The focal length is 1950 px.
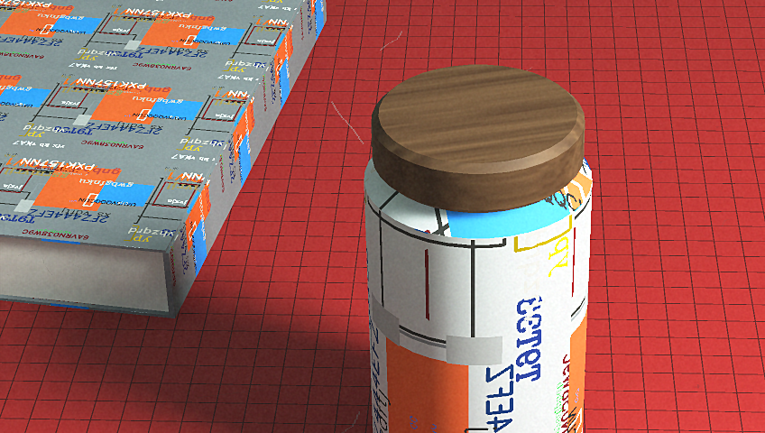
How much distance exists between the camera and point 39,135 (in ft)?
2.275

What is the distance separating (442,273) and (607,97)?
0.267m

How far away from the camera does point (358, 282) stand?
0.658m

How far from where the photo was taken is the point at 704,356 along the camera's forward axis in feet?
2.030

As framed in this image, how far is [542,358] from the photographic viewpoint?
1.736ft

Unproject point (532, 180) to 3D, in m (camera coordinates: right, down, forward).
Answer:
(0.038, -0.009, 0.500)

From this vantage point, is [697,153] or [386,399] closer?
[386,399]

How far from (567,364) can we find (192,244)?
0.548ft

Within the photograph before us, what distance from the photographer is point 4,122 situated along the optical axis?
0.702 meters

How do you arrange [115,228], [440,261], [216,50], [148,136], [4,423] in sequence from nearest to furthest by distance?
[440,261] → [4,423] → [115,228] → [148,136] → [216,50]

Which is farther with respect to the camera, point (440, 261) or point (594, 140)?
point (594, 140)

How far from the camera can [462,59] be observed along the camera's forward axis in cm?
79.0

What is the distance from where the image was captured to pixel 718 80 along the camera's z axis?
770mm

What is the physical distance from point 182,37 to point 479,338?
0.905ft

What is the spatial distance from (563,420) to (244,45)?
0.256 metres

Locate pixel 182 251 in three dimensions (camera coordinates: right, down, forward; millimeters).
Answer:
(-66, 11, 645)

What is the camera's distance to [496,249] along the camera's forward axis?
504 millimetres
